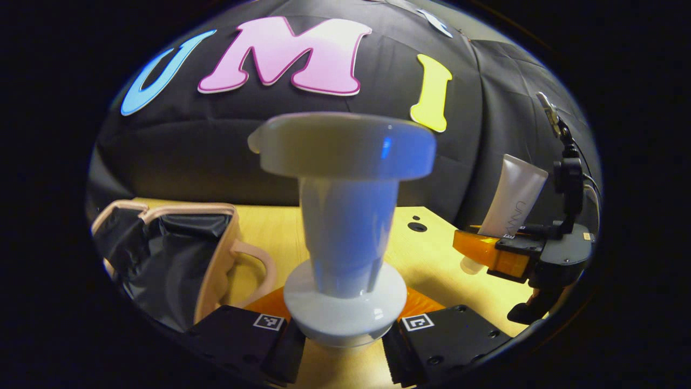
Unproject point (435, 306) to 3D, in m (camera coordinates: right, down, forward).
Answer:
(0.053, 0.076, 0.078)

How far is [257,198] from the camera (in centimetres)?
41.7

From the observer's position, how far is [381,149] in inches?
1.59

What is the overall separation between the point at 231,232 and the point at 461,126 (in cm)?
70.4

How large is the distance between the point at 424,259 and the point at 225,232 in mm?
356

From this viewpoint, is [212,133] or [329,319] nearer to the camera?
[329,319]

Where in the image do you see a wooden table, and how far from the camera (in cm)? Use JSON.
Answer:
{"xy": [427, 259], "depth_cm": 31.3}

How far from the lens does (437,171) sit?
53.7 centimetres

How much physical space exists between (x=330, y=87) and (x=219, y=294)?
17.80 inches

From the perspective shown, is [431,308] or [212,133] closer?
[431,308]

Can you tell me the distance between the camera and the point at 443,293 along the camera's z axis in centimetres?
21.9

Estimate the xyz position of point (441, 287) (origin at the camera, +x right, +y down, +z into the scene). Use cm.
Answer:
(16.1, 17.6, 23.5)

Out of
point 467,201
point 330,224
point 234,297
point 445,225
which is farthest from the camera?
point 467,201

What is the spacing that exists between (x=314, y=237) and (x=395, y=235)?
0.37m

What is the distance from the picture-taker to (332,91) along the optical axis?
1.025 ft

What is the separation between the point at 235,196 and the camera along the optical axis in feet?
1.29

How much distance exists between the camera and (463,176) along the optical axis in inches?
23.27

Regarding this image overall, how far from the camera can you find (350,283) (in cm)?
6.7
